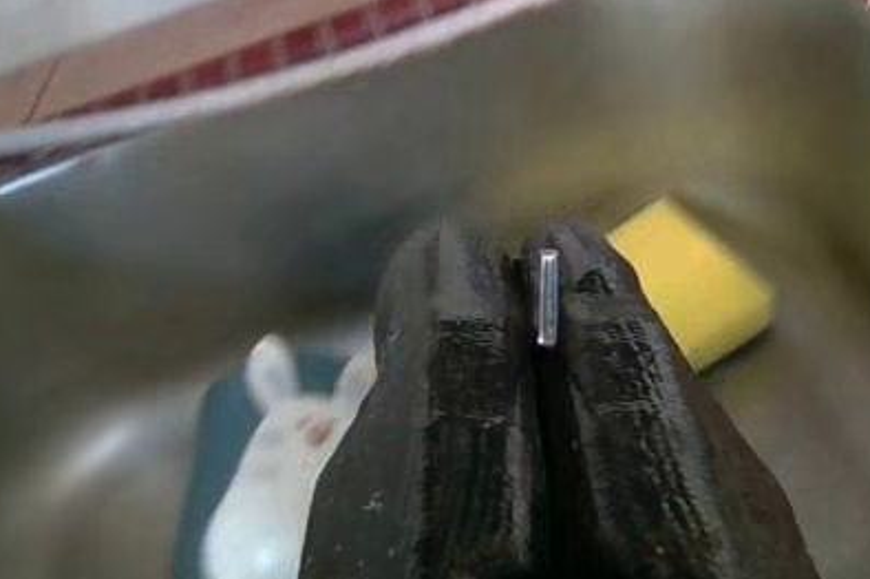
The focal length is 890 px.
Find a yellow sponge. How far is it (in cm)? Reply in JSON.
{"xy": [685, 275], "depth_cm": 35.8}
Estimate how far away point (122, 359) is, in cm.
39.2
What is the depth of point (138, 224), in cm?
36.2
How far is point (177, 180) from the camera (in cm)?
35.2
